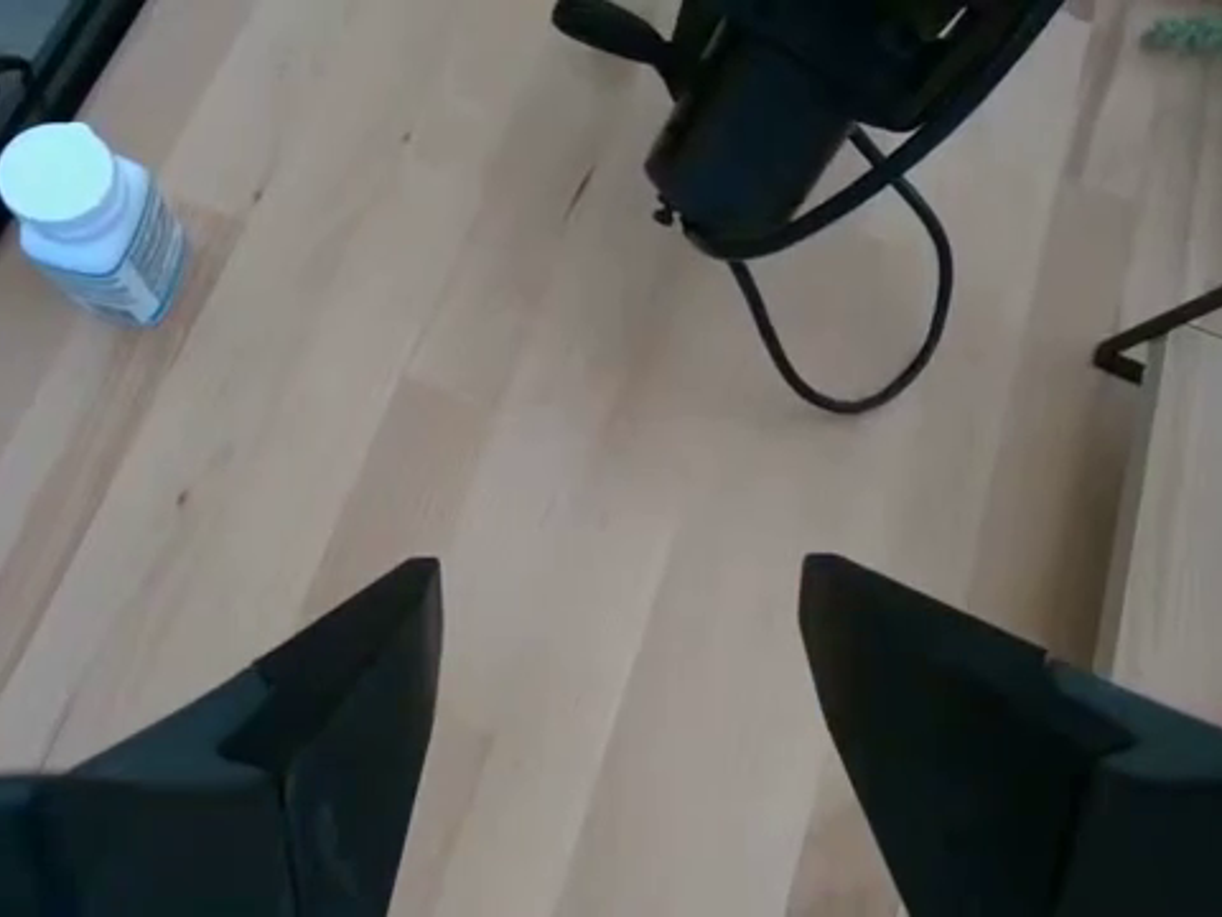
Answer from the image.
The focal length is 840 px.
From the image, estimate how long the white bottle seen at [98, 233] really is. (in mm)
Roughly 86 mm.
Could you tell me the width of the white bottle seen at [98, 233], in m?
0.054 m, roughly.
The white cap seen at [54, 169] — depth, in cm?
That's 29.6 cm.
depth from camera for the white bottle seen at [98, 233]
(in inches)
Estimated at 12.1 in.
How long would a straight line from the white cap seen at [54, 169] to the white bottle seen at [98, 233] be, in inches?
About 1.0 in, straight-line.
